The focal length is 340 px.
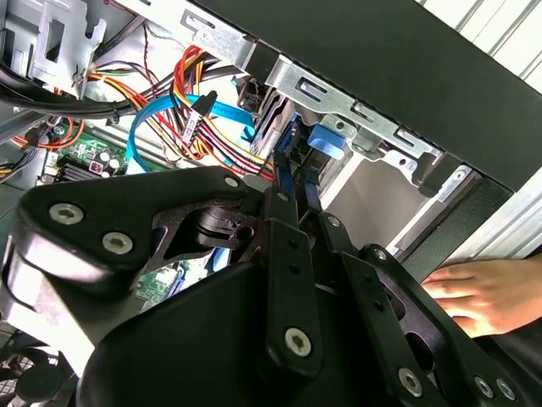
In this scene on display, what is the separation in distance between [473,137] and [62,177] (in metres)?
0.329

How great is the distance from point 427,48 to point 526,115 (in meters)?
0.052

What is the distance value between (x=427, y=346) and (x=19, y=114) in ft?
0.929

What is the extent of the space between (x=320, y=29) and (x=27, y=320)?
12.1cm

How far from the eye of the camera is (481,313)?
15.11 inches

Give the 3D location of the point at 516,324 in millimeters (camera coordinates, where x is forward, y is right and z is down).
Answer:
(392, 292, 145)

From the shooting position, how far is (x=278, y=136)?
0.542ft

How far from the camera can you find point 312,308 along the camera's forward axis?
2.90 inches

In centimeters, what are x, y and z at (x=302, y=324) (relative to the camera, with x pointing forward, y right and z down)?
(6.8, 0.7, 2.5)

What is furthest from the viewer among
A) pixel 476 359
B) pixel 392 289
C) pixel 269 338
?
pixel 392 289

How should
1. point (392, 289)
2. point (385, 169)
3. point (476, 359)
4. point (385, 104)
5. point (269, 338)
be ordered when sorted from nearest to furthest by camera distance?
point (269, 338) < point (476, 359) < point (392, 289) < point (385, 104) < point (385, 169)

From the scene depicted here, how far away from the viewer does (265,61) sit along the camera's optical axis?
0.126 metres

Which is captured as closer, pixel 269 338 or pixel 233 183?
pixel 269 338

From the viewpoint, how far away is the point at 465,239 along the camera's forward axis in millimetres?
164

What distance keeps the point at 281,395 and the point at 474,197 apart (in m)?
0.135

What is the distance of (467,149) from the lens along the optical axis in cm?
14.1

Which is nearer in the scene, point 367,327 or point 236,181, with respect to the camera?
point 367,327

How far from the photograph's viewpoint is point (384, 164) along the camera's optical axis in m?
0.251

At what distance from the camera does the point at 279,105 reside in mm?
197

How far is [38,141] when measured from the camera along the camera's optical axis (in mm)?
260

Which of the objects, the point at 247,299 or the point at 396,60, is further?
the point at 396,60

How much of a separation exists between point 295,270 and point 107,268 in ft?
0.142

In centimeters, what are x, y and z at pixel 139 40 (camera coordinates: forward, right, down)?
(26.8, -10.5, -13.0)
